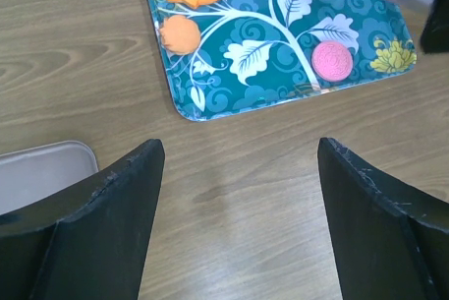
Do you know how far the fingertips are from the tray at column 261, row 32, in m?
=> 0.264
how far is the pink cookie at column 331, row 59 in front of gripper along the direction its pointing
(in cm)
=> 20.6
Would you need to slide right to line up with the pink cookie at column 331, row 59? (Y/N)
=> Y.
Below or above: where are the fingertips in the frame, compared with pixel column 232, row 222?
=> Above.
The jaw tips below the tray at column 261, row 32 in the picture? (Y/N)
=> Y.
